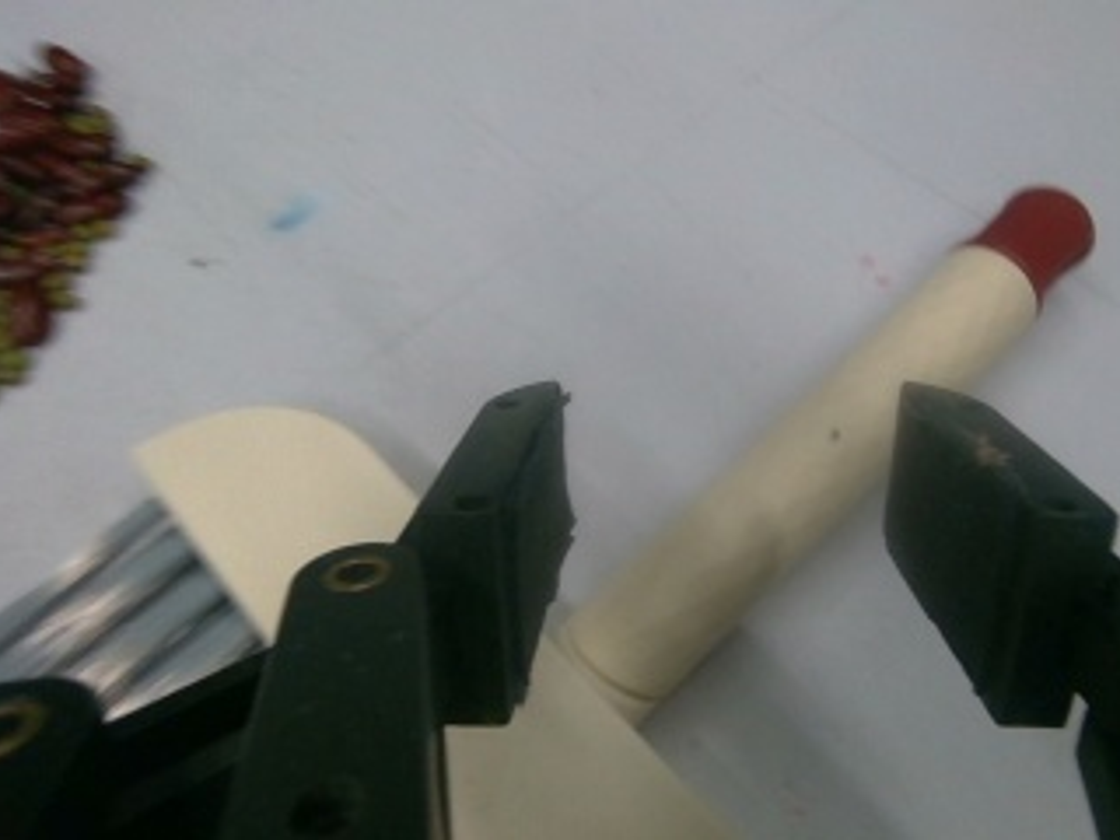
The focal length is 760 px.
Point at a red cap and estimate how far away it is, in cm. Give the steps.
Pixel: (1037, 229)
Edge pixels: (1006, 204), (1070, 269)
Span in the image = √((1070 − 1006)² + (269 − 204)²) = 91 px
Physical span ≈ 2.1 cm
Depth = focal length × physical span ÷ span in the image = 760 × 2.1 ÷ 91 = 17.5 cm
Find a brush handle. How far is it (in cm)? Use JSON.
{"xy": [838, 463], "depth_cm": 14.6}
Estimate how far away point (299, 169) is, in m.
0.19
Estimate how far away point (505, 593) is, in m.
0.07
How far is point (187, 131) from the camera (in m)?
0.19
